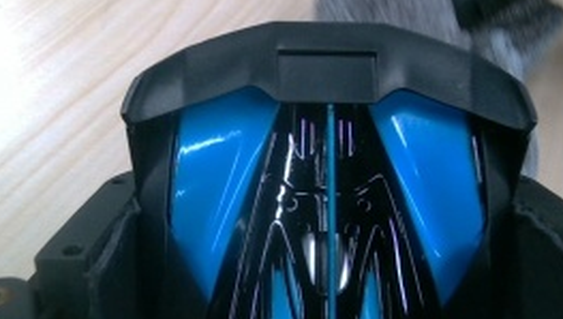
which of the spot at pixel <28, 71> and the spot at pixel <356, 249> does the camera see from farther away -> The spot at pixel <28, 71>.
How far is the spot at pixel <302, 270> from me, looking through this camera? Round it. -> 0.07 meters.
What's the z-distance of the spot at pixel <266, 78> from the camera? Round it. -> 0.08 meters.
